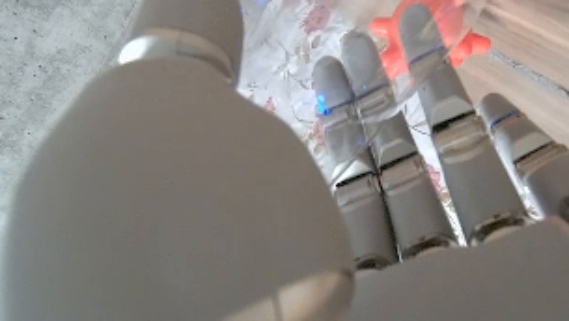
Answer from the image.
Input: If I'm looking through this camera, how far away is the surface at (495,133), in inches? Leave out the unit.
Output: 5.0
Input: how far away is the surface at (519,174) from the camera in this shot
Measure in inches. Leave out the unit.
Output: 4.3
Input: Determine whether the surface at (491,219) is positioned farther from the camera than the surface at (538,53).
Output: No
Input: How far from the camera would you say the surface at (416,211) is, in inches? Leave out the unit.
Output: 4.4
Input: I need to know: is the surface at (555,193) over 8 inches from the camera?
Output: No
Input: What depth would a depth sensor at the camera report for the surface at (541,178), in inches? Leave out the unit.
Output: 3.9
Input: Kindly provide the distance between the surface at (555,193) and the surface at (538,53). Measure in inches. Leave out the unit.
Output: 7.0
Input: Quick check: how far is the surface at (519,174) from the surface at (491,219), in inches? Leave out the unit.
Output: 0.7
